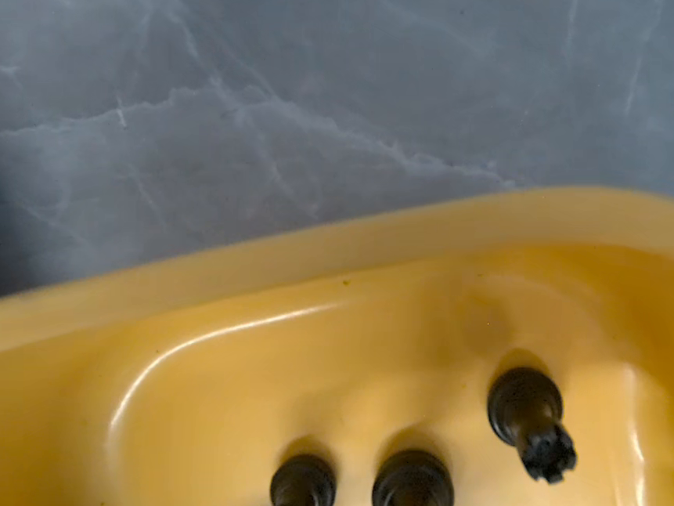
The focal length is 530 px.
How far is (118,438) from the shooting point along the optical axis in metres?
0.137

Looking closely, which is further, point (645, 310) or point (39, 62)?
point (39, 62)

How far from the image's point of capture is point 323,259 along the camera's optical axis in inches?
2.46

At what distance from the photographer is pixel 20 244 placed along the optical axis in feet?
0.467

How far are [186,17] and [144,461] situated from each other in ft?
0.323

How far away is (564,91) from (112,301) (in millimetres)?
101

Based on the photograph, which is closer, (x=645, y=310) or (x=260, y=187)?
(x=645, y=310)

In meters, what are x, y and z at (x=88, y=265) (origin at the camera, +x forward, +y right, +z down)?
(0.140, -0.058, 0.003)

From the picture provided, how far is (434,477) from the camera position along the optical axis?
122 millimetres

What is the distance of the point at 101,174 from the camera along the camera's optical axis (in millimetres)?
137

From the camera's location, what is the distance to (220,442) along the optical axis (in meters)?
0.134

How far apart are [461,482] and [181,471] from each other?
0.225 feet

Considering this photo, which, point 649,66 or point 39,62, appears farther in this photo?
point 39,62

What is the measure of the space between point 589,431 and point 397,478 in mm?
48

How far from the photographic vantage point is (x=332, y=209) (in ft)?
0.423

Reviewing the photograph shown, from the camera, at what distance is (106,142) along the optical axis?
13.6 cm

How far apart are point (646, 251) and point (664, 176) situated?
0.073 m

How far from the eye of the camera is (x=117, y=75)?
135mm

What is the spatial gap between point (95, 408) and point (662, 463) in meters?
0.134

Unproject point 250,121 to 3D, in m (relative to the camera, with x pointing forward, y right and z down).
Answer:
(0.130, -0.018, -0.028)

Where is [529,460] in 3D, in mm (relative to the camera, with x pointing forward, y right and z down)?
(97, 38, 38)
